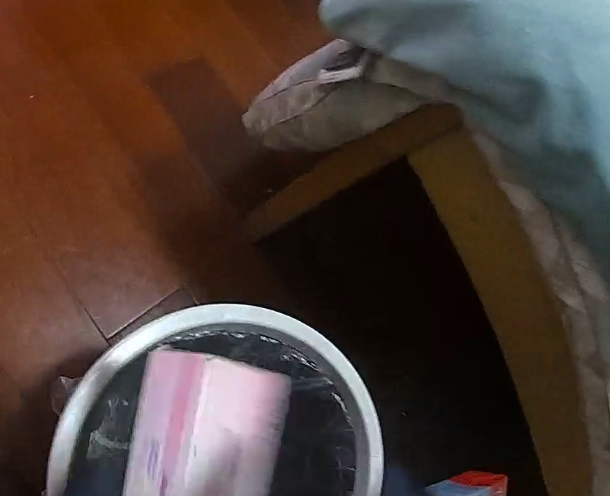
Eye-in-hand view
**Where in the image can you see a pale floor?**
I can't see the pale floor here.

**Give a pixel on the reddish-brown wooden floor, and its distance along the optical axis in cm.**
[6, 92], 49cm

